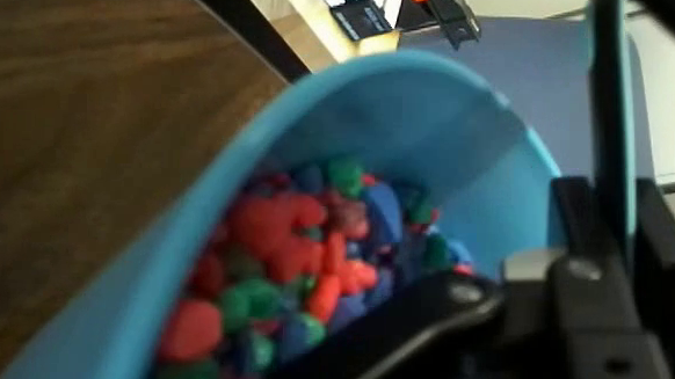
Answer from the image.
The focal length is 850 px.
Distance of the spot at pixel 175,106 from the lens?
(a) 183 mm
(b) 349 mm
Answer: a
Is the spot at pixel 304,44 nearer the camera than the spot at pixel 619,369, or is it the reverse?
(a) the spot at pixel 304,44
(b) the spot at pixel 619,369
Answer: b
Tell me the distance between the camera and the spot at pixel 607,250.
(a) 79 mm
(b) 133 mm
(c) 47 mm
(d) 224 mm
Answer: b
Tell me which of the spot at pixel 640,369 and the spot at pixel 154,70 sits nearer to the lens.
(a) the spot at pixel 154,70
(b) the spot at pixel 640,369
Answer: b
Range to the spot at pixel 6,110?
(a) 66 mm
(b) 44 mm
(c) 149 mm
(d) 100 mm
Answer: c
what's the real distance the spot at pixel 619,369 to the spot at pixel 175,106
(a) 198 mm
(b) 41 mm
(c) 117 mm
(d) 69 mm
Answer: c
